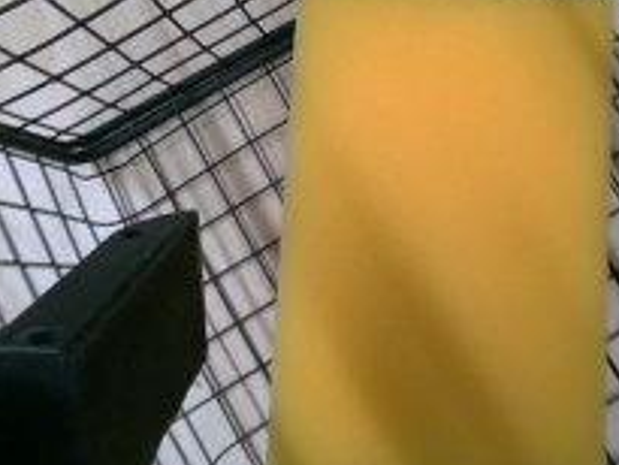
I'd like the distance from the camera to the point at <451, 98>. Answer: ~13.6 cm
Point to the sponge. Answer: <445, 240>
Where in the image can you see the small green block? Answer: This photo doesn't show any small green block.
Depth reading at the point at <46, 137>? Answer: ~16.7 cm
